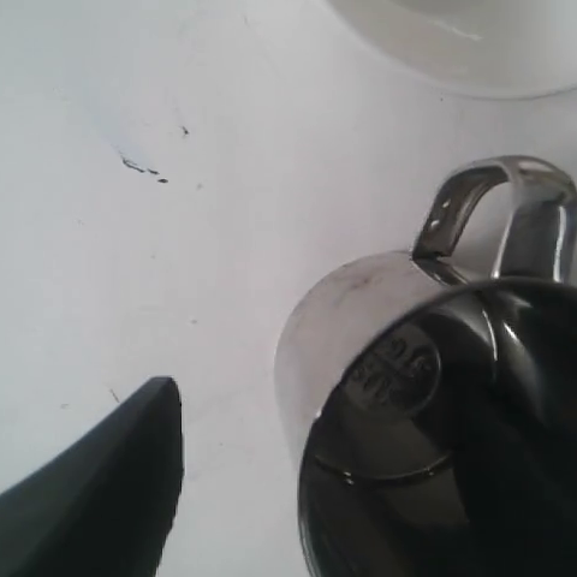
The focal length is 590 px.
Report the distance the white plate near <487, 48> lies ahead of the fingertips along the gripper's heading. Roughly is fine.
Around 10cm forward.
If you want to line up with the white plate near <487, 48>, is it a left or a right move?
The answer is right.
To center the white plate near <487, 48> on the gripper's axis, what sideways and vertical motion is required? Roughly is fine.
Move 6cm right and 7cm up.
